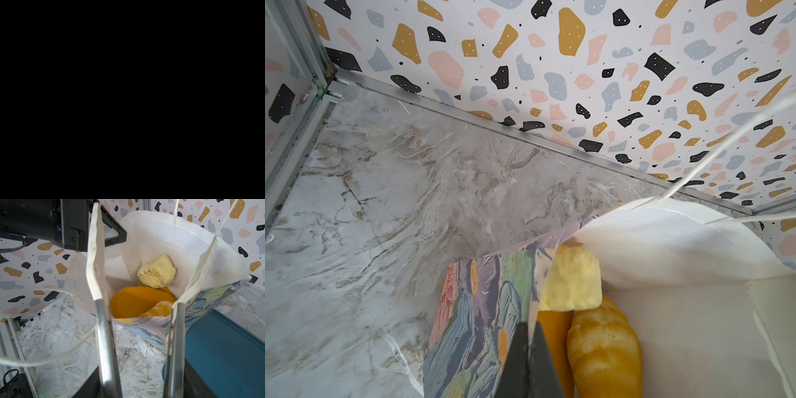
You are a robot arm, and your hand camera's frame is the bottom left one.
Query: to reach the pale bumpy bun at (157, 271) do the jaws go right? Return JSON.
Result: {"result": true}
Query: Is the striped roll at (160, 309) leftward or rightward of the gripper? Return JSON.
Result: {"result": "right"}
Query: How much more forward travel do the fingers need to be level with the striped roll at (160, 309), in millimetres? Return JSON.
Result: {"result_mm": 121}
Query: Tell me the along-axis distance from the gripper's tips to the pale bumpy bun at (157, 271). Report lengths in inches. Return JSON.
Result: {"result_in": 6.2}
